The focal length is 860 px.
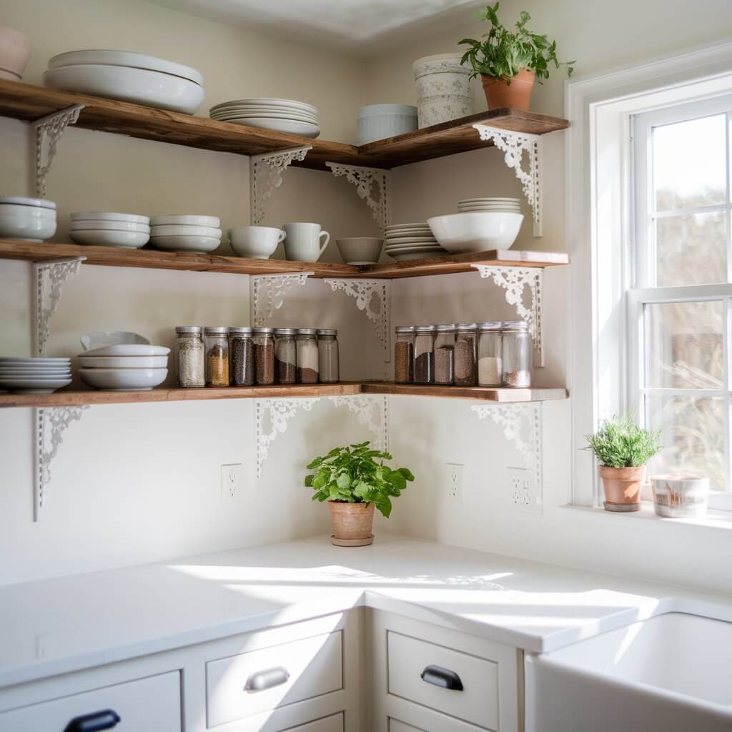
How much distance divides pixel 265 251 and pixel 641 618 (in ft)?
4.43

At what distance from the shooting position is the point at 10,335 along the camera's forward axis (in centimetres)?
217

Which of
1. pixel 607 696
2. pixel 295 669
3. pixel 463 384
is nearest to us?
pixel 607 696

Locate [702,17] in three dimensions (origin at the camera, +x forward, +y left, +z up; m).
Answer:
(2.04, -0.80, 0.83)

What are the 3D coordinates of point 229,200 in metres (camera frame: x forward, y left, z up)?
(2.62, 0.41, 0.50)

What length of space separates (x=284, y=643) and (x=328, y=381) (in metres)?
0.86

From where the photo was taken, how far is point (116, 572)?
2.31 meters

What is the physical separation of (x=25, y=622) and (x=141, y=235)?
93 centimetres

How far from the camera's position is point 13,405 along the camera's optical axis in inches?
76.0

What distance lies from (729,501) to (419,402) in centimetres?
101

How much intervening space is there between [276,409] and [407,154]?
0.89 metres

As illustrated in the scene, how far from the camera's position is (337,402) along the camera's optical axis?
9.04 feet

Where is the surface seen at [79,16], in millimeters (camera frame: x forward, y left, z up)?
(2307, 765, 935)

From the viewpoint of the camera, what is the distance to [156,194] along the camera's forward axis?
96.7 inches

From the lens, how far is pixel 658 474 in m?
2.32

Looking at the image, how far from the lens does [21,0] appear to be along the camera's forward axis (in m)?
2.20

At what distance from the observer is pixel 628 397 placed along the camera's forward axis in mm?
2359

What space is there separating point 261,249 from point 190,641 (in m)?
1.09

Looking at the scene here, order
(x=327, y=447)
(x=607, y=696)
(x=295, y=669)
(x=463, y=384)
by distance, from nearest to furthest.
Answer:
1. (x=607, y=696)
2. (x=295, y=669)
3. (x=463, y=384)
4. (x=327, y=447)

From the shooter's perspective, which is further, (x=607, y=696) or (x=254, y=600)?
(x=254, y=600)

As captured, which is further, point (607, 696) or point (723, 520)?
point (723, 520)

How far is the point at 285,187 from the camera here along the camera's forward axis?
276cm
